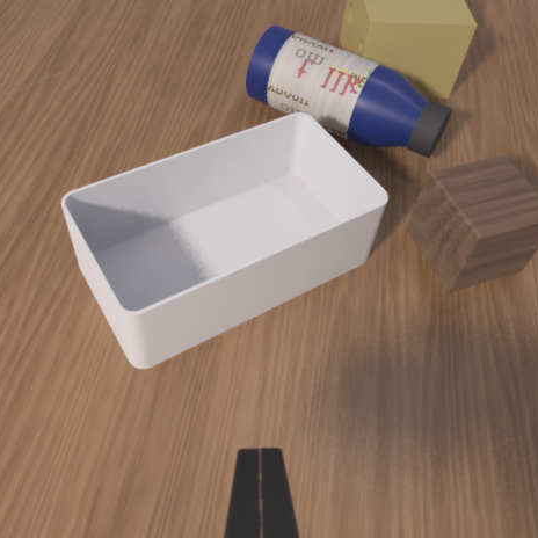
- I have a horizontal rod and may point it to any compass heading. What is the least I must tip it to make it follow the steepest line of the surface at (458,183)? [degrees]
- Approx. 0°.
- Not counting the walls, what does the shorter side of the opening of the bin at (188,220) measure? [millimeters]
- Approx. 70 mm.
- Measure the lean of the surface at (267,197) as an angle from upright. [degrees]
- Approx. 90°.
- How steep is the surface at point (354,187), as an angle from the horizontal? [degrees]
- Approx. 90°.
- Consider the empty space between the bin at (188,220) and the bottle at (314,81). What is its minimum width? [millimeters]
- Approx. 31 mm.
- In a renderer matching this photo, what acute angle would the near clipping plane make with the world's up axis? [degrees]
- Approx. 53°.
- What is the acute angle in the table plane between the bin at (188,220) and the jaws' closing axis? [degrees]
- Approx. 31°.
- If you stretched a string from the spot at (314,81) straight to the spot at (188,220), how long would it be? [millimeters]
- Approx. 109 mm.
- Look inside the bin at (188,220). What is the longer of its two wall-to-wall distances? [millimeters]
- Approx. 130 mm.
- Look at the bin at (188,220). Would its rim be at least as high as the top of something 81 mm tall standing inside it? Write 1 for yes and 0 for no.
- 0
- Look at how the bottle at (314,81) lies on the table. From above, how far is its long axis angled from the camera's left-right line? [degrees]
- Approx. 30°.
